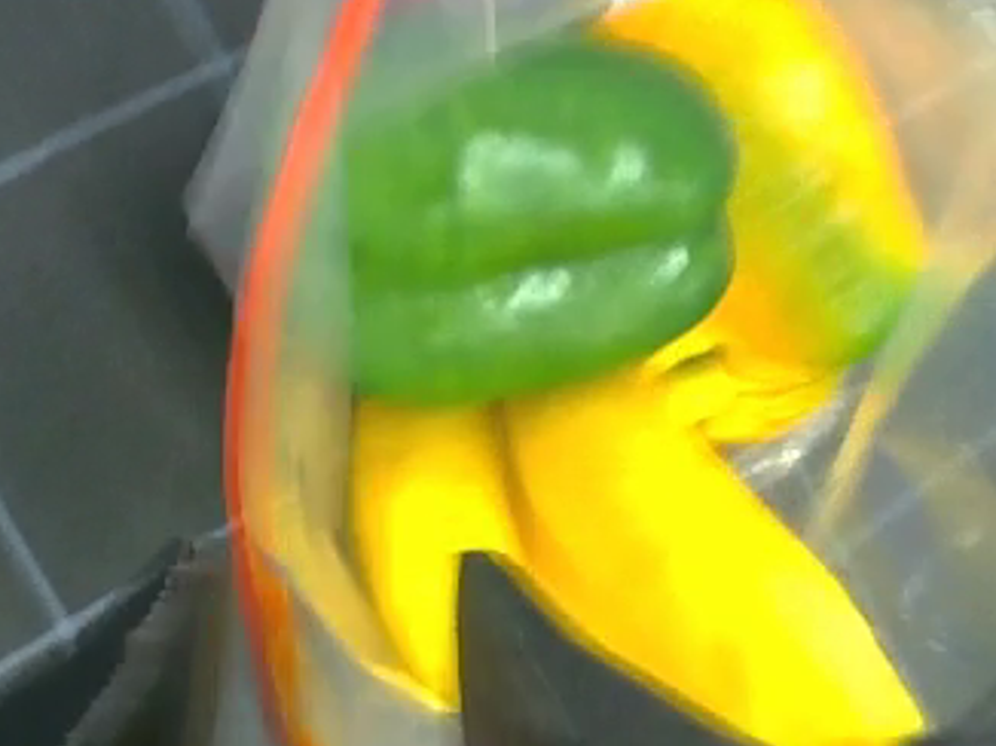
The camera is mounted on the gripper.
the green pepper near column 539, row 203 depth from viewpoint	219 mm.
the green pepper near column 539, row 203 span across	73 mm.
